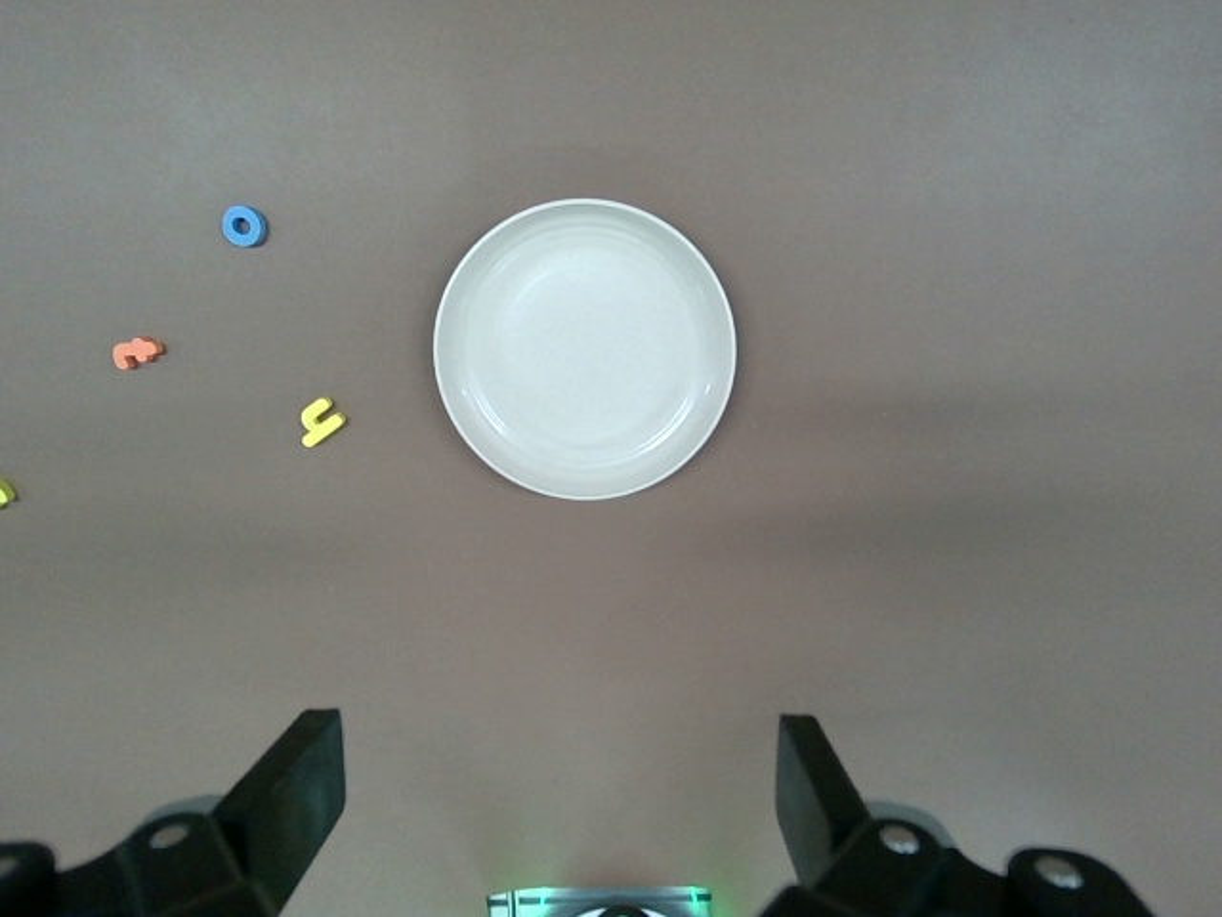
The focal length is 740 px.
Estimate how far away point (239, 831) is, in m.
0.113
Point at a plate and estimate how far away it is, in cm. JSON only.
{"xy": [583, 335], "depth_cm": 50.2}
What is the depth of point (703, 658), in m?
0.578
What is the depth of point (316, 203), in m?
0.478
